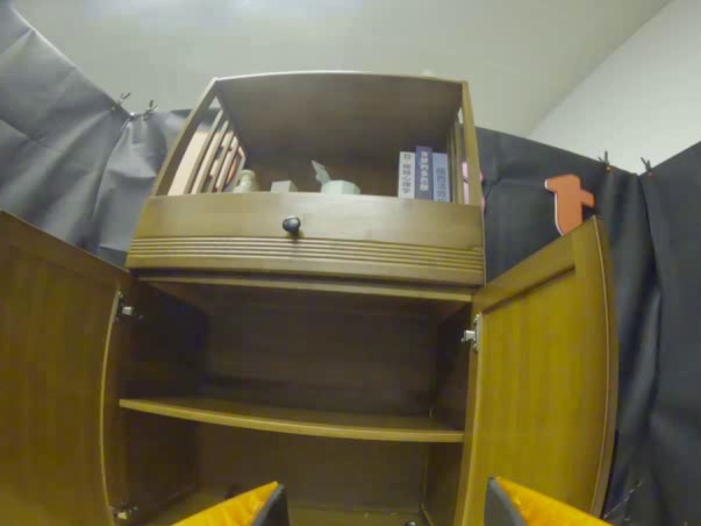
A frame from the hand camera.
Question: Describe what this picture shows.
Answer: A wooden cabinet with both lower doors open stands in front of dark hanging cloth, with orange gripper fingers at the bottom of the view.

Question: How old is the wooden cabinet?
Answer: I can't tell the cabinet's age from the photo.

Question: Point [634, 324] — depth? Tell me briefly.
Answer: The camera is 861 millimeters from point [634, 324].

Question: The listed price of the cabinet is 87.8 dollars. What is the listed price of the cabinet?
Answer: The listed price is 87.8 dollars.

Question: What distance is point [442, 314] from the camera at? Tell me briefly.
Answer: That's 668 millimeters.

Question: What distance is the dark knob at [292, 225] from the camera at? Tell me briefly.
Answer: I'd estimate 542 millimeters.

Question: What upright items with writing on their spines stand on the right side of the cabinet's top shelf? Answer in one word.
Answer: Books

